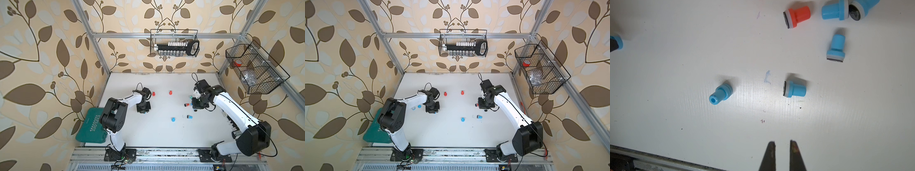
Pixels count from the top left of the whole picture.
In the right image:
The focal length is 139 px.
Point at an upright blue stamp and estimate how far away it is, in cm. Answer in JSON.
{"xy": [721, 93], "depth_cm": 23.8}
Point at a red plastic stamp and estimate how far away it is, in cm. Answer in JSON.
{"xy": [796, 16], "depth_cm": 19.9}
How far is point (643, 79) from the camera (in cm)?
28.0
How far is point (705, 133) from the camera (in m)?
0.293
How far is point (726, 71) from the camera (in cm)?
25.3
